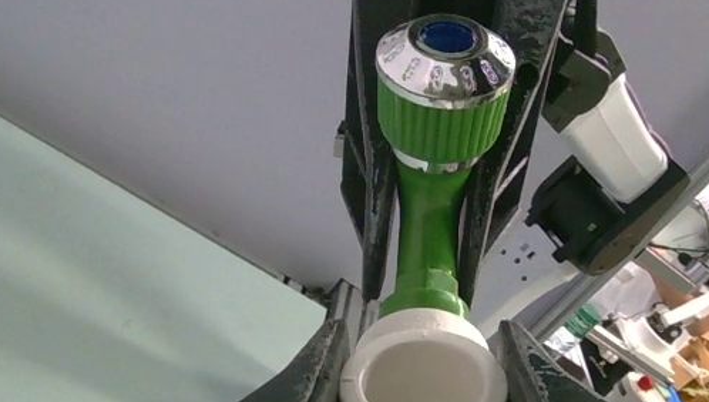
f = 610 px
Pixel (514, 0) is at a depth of 20.1cm.
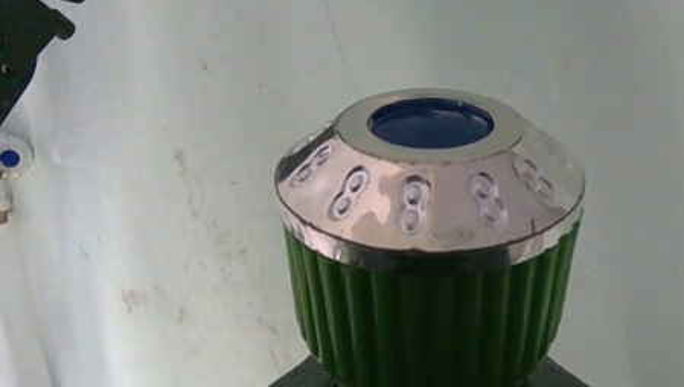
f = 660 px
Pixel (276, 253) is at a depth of 44.0cm.
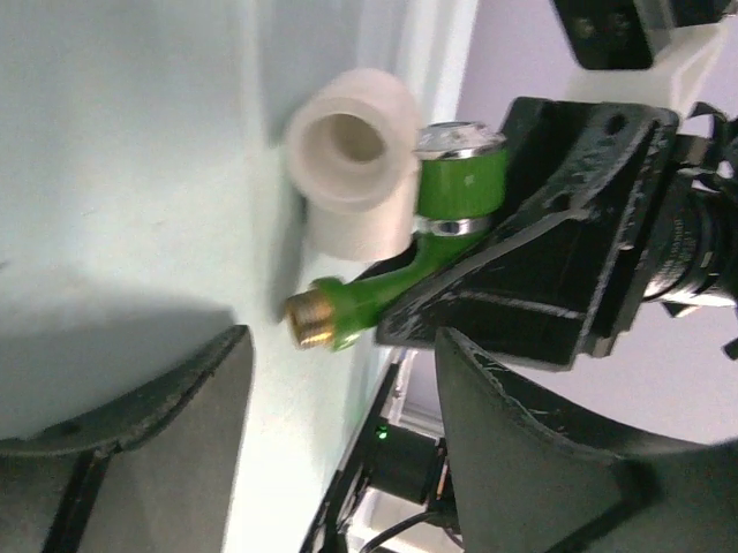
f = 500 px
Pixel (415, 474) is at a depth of 44.6cm.
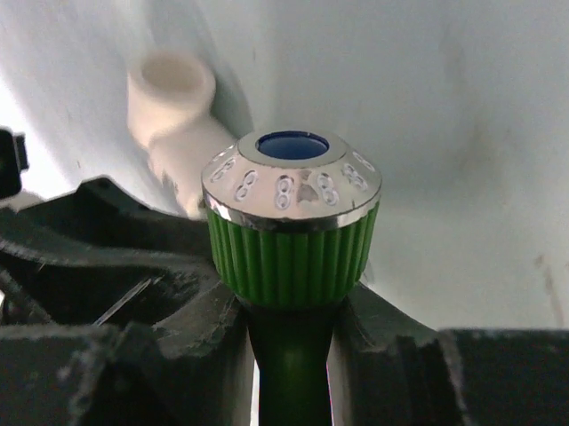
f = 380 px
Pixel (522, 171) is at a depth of 9.8cm.
